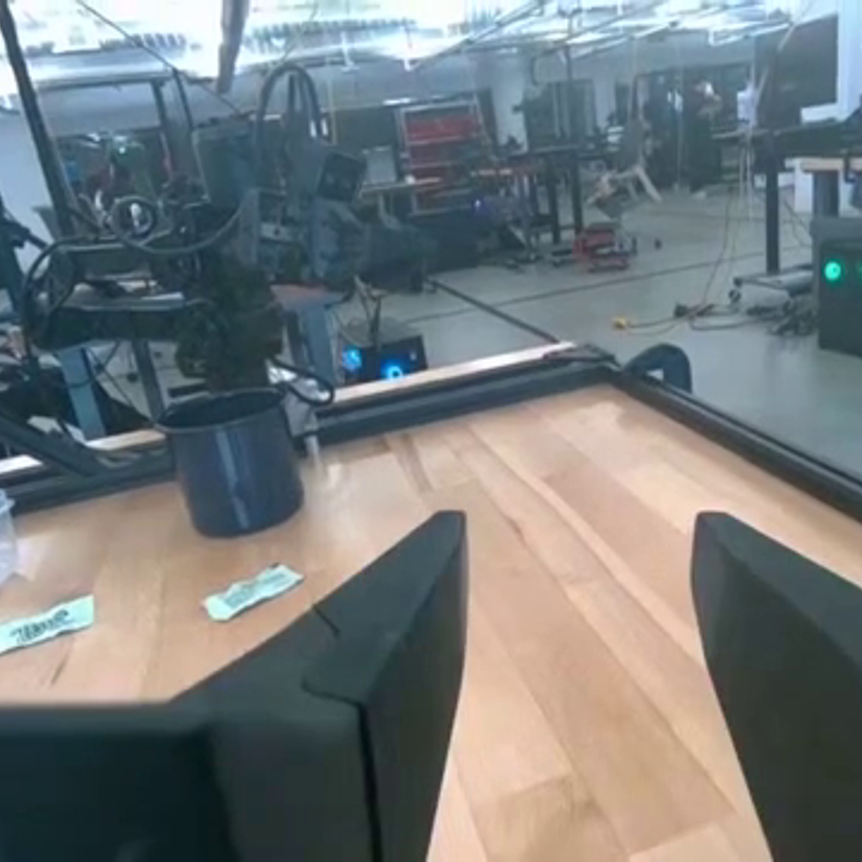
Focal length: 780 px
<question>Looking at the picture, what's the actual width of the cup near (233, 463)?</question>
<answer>0.083 meters</answer>
